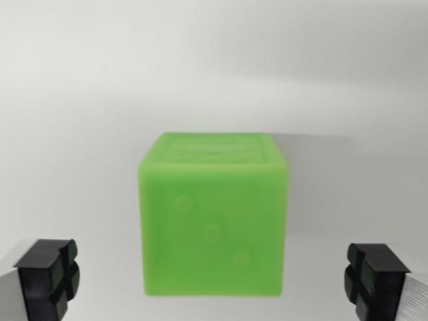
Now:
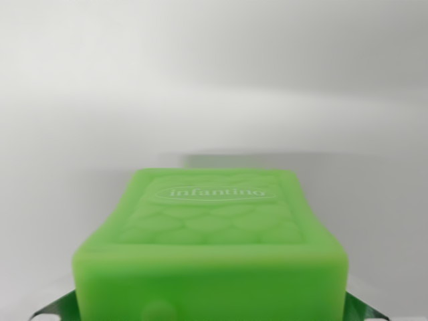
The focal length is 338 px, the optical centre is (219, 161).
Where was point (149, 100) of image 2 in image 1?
[165, 86]
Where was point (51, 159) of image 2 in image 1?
[89, 133]
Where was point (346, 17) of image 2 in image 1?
[316, 22]
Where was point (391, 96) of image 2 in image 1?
[352, 83]
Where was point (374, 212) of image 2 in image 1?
[341, 175]
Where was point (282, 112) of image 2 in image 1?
[268, 95]
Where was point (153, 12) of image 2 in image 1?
[169, 19]
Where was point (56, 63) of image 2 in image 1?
[95, 57]
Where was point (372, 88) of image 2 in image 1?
[338, 77]
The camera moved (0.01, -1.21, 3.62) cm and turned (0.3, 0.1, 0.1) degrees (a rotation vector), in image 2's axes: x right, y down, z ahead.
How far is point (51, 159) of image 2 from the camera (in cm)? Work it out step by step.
In image 1: (89, 133)
Lens distortion: small
Without the rotation = (89, 133) rotated by (-0.3, -0.1, -0.1) degrees = (88, 135)
Parallax in x = 88 - 51 = 37 px
Pixels from centre = 88 - 219 = -131 px
Depth = (focal length * move right - pixels from centre * move ahead) / parallax = (338 * 0.01 - (-131) * 3.62) / 37 = (3.38 - (-474.22)) / 37 = 477.6 / 37 = 12.9 cm
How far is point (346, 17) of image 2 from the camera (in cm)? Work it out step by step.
In image 1: (316, 22)
Lens distortion: small
Without the rotation = (316, 22) rotated by (-0.3, -0.1, -0.1) degrees = (315, 24)
Parallax in x = 315 - 346 = -31 px
Pixels from centre = 315 - 219 = 96 px
Depth = (focal length * move right - pixels from centre * move ahead) / parallax = (338 * 0.01 - 96 * 3.62) / (-31) = (3.38 - 347.52) / (-31) = -344.14 / (-31) = 11.1 cm
